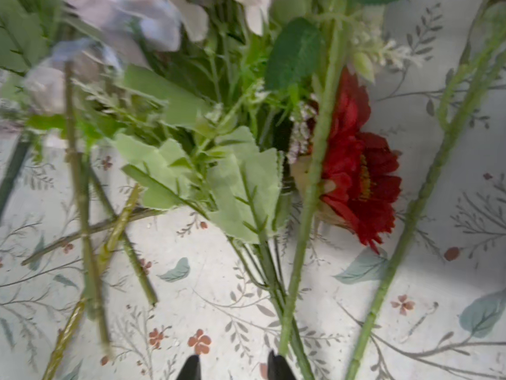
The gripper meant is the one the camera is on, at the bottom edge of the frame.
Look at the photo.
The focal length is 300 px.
To line the gripper up with the green stem located at x=485, y=77, it should move 13.9 centimetres right and 7.1 centimetres up.
Depth-wise, along the approach, the green stem located at x=485, y=77 lies in front of the fingers by 11.2 centimetres.
